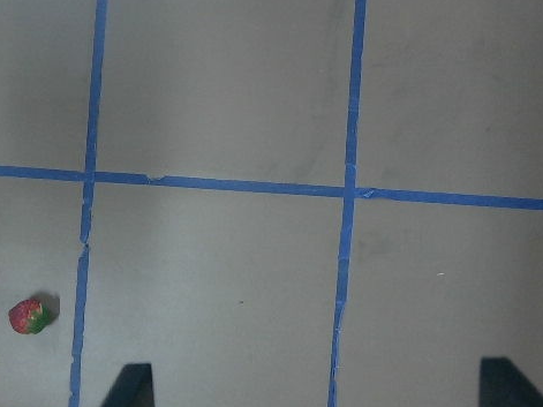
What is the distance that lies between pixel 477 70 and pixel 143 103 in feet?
1.012

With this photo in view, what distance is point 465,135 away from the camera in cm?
48.6

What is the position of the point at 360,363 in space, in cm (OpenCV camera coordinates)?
(8.2, 14.8, 50.1)

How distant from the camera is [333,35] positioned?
0.485 meters

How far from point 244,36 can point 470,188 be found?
25.0cm

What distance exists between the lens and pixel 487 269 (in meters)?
0.492

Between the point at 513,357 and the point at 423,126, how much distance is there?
0.228 metres

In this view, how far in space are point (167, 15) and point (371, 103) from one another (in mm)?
205

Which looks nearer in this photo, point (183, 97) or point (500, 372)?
point (500, 372)

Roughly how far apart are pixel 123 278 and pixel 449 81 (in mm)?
351

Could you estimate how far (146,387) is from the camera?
0.141 m

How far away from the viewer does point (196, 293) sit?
0.503 metres

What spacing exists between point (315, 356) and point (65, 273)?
247 millimetres

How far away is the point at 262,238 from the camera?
0.498 meters

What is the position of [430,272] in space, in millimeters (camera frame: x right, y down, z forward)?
(146, 63, 494)

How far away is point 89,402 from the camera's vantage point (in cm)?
51.4

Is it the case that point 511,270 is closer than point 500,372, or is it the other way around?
point 500,372

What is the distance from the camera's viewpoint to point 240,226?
0.499m

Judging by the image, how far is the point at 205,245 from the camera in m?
0.501

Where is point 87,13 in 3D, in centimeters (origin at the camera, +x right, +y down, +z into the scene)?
(-17.2, -17.8, 49.3)

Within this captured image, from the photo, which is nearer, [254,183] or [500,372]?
[500,372]
